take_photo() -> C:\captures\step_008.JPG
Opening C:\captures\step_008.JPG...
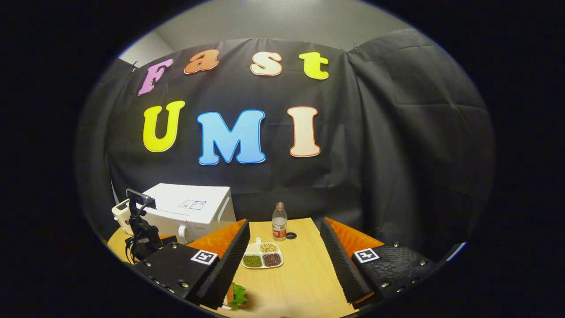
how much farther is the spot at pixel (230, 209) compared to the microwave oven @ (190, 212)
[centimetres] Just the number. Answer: 22.9
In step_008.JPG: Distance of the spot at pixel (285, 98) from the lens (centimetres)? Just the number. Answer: 68.8
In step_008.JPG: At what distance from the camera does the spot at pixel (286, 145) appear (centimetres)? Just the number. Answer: 71.8
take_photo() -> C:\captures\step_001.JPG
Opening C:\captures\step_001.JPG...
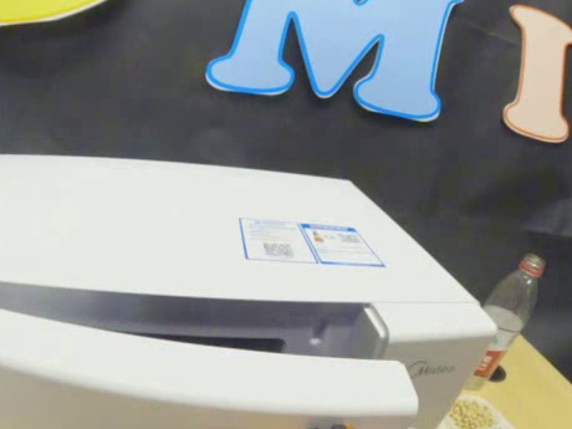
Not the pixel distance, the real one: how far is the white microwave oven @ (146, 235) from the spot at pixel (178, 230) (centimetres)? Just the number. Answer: 2.3
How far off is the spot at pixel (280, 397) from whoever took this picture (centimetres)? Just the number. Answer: 12.2
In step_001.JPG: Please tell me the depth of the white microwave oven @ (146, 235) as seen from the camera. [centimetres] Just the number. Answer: 23.5
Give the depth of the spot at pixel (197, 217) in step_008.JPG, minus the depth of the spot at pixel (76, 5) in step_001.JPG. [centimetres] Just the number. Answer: -7.5
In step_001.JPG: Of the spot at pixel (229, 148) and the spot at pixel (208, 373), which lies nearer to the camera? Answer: spot at pixel (208, 373)
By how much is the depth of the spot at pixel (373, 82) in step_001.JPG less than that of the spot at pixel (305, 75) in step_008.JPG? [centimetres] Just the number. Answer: 11.9
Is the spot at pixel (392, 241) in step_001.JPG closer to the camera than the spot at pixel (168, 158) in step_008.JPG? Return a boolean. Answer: True
